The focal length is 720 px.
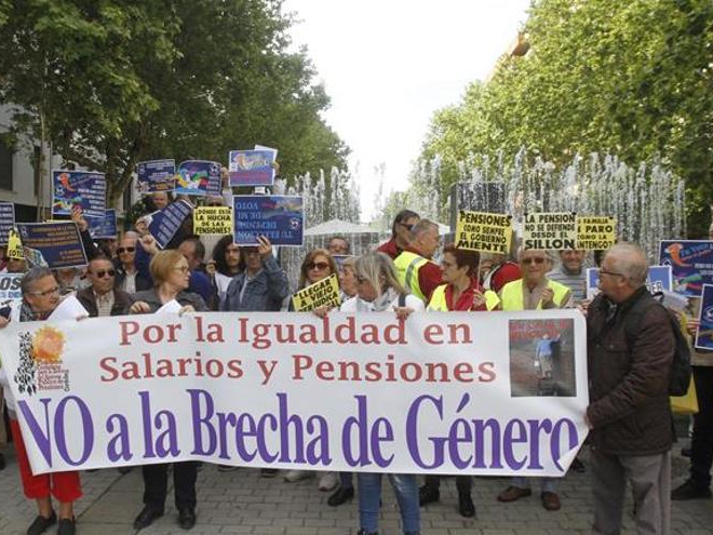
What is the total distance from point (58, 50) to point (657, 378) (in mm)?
10432

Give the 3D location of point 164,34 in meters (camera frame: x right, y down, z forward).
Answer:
(-3.60, -4.37, 13.28)

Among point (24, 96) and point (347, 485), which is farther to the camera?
point (24, 96)

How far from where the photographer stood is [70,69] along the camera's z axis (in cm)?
1176

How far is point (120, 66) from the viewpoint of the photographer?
1234 centimetres

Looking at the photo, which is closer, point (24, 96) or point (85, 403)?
point (85, 403)

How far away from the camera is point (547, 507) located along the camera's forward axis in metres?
5.24

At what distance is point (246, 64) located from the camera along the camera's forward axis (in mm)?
20074

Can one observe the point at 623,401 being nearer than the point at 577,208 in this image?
Yes

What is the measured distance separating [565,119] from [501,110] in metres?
5.58

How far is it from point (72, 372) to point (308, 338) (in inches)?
62.0

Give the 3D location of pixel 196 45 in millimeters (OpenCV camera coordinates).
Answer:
(-4168, -5751, 18433)

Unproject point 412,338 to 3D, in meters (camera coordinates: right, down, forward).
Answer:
(0.35, 0.45, 4.50)

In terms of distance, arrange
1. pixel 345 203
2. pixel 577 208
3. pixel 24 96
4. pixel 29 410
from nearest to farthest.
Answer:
1. pixel 29 410
2. pixel 24 96
3. pixel 345 203
4. pixel 577 208

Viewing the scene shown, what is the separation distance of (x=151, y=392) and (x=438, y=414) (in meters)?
1.88

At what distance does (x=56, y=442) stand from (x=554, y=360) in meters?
3.21

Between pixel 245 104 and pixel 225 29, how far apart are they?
320 centimetres

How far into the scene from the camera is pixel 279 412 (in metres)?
4.65

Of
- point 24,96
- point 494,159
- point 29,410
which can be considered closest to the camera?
point 29,410

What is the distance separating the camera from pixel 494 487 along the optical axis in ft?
19.0

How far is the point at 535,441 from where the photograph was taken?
172 inches

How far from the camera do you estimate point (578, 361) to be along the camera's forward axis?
13.9 feet

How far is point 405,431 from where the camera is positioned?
449 cm
